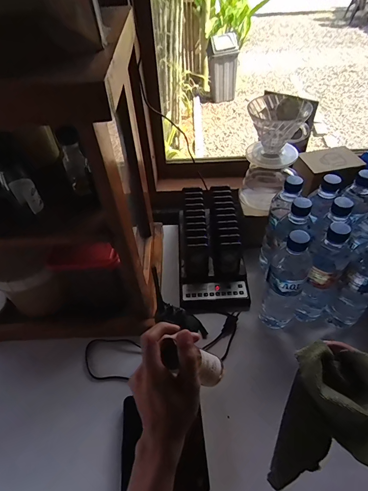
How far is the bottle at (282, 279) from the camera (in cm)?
53.5
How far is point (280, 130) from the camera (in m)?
0.545
